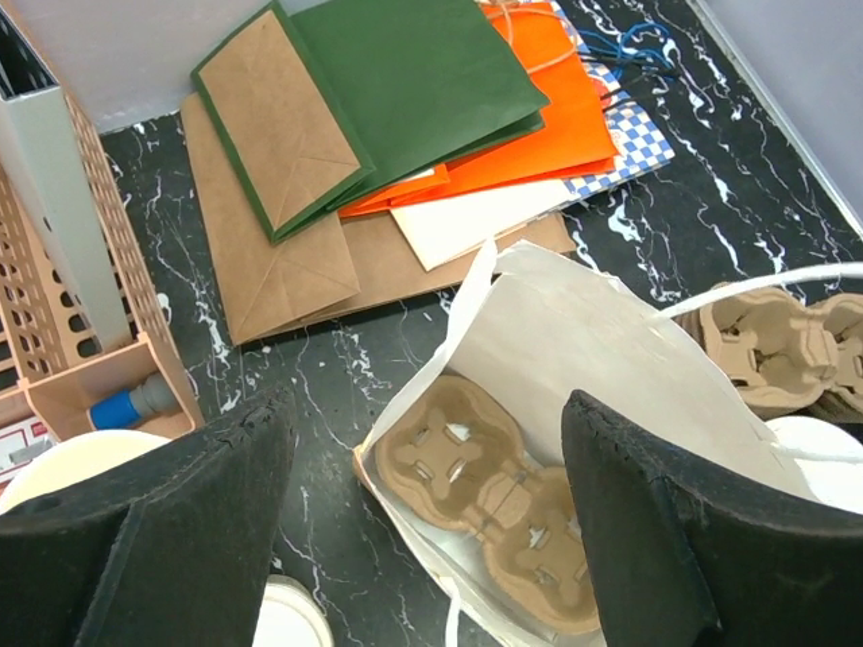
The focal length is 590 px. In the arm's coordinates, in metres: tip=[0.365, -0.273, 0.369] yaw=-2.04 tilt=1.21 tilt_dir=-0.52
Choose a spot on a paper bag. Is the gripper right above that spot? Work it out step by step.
Paper bag: at (554, 333)
Where the gripper would land: (374, 482)
Error right in the picture ≈ 0.090 m
Error up in the picture ≈ 0.069 m
Picture right, in the arm's axes = (cos(yaw), sin(yaw)) = (cos(-2.04), sin(-2.04)) = (-0.452, -0.892)
Picture up, in the arm's axes = (-sin(yaw), cos(yaw)) = (0.892, -0.452)
Move = error right · picture right + error up · picture up = 0.090 · (-0.452, -0.892) + 0.069 · (0.892, -0.452) = (0.021, -0.111) m
Goal = tip + move = (0.365, -0.273) + (0.021, -0.111) = (0.386, -0.384) m
Distance to move = √(0.021² + (-0.111)²) = 0.113 m
Lined up (within 0.02 m)? 0.113 ≥ 0.02, so no
